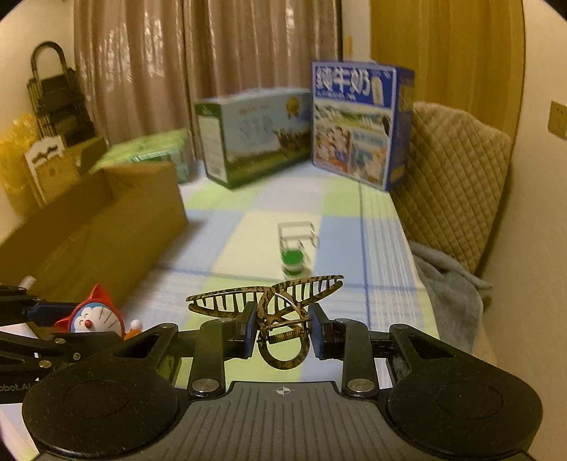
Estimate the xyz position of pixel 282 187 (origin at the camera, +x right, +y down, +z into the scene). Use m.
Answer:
(-0.002, -0.131, 0.590)

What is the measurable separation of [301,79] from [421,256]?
1114 millimetres

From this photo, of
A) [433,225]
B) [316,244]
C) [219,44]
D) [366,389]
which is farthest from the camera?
[219,44]

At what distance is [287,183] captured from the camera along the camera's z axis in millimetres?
608

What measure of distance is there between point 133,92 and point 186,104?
0.431 metres

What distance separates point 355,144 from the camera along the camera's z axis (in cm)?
55.6

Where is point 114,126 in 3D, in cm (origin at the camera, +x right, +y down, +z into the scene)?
(-121.9, -85.6, 148.8)

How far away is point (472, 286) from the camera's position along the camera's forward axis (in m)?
0.586

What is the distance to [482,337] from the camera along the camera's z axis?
1.866 ft

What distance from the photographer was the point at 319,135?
0.620 m

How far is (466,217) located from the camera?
2.117ft

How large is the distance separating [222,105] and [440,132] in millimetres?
531

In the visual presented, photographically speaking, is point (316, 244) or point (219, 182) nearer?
point (316, 244)

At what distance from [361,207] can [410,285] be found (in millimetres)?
214

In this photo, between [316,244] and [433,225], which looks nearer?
[316,244]

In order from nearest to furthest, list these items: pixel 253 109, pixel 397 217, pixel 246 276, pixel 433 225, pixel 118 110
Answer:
pixel 246 276, pixel 397 217, pixel 253 109, pixel 433 225, pixel 118 110

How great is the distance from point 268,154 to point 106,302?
53.2 cm

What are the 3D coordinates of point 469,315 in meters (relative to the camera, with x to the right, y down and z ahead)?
(0.474, 0.180, 0.541)

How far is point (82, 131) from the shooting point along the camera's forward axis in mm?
1443

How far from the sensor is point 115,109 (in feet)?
4.619

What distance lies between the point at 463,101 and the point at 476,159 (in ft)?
0.546

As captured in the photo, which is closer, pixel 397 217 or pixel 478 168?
pixel 397 217

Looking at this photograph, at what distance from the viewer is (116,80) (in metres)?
1.273
